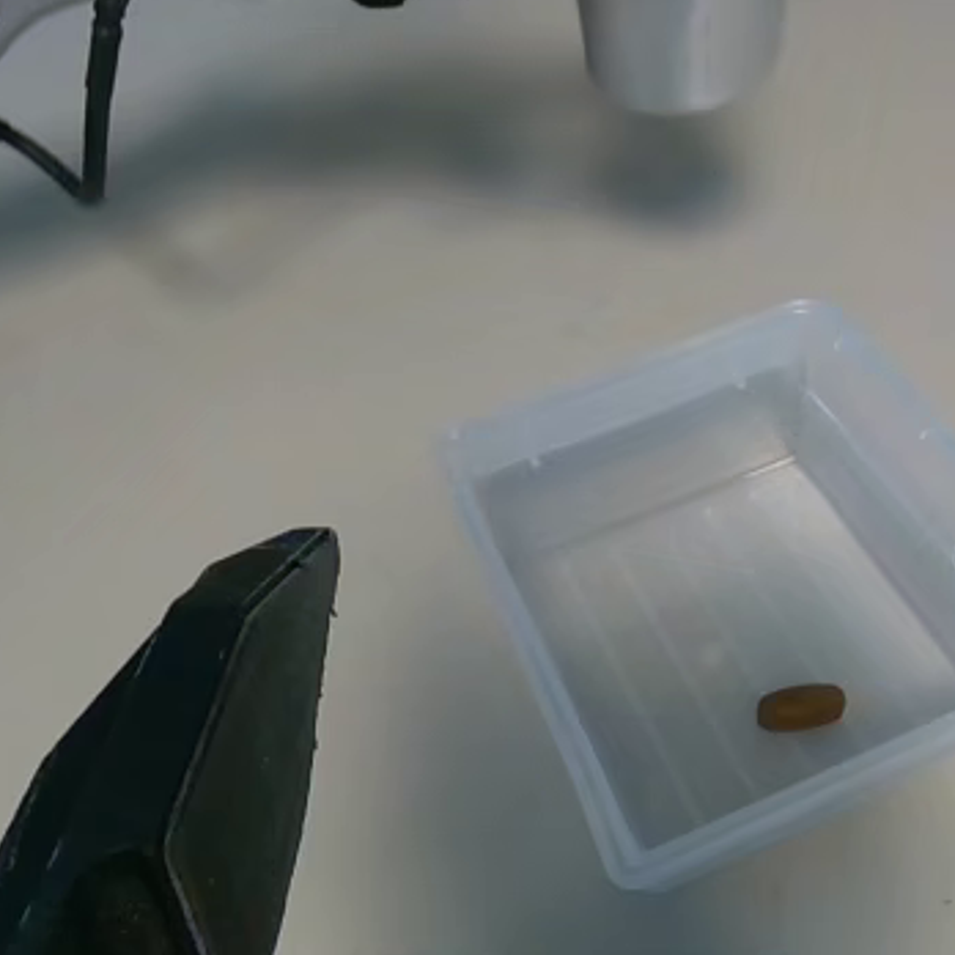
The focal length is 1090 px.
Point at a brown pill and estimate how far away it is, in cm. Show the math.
Location: (802, 706)
Edge pixels: (758, 708), (843, 708)
Size in the image = 843 - 758 = 85 px
Actual size ≈ 1.9 cm
Depth = focal length * actual size / size in the image = 1090 * 1.9 / 85 = 24.4 cm
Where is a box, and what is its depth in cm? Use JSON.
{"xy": [731, 588], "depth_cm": 27.6}
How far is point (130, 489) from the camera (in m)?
0.32
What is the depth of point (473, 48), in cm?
50.2
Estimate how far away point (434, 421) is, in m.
0.33
